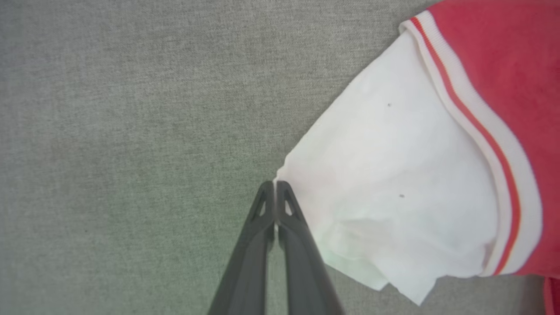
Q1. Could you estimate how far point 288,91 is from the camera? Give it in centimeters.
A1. about 11.7 cm

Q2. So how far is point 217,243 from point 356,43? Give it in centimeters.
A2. about 13.4 cm

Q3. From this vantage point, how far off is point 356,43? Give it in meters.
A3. about 0.116 m

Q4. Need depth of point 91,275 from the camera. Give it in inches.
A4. about 4.8 in

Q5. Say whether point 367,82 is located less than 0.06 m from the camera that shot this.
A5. no

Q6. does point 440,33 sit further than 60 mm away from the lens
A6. yes

